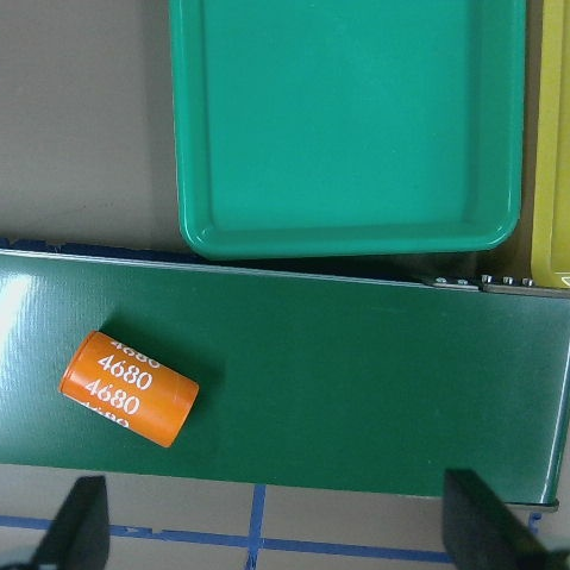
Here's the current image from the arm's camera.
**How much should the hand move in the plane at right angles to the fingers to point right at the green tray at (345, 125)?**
Right 7.4 centimeters, then up 15.0 centimeters.

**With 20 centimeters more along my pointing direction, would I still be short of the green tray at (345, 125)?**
Yes.

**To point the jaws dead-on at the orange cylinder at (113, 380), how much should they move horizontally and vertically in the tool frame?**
Left 8.9 centimeters, then down 2.6 centimeters.

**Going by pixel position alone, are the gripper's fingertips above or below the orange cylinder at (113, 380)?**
Below.

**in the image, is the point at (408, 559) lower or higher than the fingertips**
Lower.

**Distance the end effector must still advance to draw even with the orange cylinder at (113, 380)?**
19.9 centimeters.

